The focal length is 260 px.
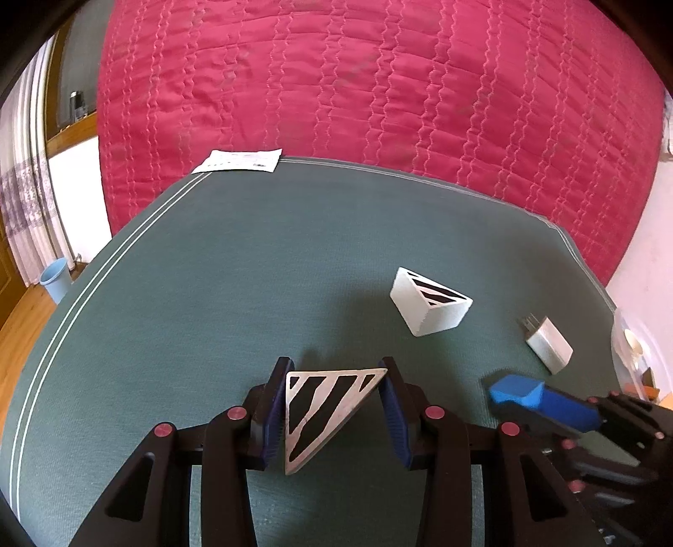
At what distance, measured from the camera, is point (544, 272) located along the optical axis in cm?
27.7

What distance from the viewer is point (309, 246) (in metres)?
0.239

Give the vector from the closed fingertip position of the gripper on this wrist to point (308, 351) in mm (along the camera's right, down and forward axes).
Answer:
(-19, 1, 30)

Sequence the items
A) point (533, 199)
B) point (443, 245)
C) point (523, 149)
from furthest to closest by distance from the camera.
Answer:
point (533, 199), point (523, 149), point (443, 245)

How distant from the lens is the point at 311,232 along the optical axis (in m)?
0.258

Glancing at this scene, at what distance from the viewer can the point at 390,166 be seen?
0.462 m

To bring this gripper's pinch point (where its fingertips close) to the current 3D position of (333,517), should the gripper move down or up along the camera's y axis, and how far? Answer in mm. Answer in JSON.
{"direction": "down", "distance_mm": 73}

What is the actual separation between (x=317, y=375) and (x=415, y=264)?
0.564ft

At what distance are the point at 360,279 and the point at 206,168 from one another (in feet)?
1.169

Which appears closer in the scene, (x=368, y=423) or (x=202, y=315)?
(x=368, y=423)

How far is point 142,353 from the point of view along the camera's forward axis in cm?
13.8

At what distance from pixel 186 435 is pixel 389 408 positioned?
0.077 m

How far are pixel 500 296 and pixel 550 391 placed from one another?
0.129m

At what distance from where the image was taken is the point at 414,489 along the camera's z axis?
4.10 inches

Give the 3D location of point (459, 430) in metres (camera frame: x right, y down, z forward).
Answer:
(0.039, 0.044, 0.069)

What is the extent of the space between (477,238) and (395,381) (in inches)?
11.02

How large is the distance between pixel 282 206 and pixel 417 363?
0.233m

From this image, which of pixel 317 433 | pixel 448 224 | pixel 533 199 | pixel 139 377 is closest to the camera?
pixel 317 433

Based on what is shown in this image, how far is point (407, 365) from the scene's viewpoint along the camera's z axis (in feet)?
0.529

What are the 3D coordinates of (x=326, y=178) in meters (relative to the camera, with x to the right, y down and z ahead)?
(-0.019, -0.180, 0.373)

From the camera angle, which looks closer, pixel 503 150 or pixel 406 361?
pixel 406 361

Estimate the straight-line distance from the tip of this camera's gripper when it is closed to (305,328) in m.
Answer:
0.050

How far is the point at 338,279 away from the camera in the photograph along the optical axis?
0.696ft

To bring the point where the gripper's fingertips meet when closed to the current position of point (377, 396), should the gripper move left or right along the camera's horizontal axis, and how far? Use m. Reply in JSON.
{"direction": "right", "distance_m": 0.023}

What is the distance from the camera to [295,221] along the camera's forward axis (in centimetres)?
27.0

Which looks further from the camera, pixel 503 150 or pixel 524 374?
pixel 503 150

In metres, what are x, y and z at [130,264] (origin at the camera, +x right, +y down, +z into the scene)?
(-0.205, -0.030, 0.193)
